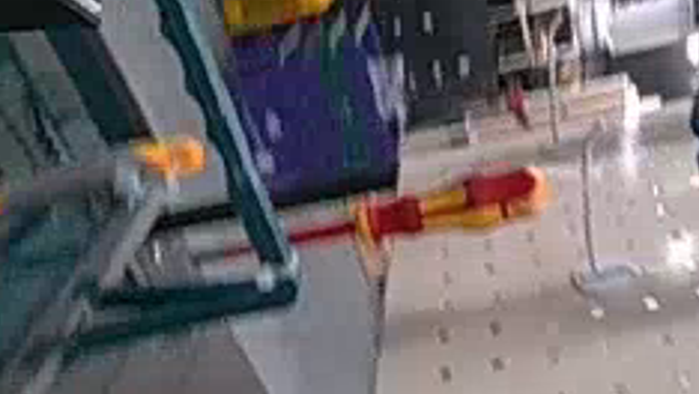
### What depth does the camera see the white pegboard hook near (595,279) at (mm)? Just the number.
381

